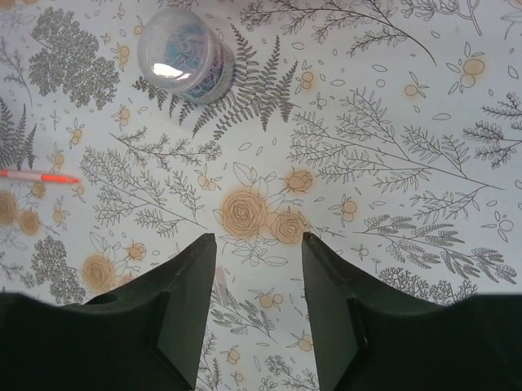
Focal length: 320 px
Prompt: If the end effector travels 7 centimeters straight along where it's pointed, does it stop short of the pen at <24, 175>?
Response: yes

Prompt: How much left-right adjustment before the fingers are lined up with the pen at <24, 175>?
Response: left by 10.0 inches

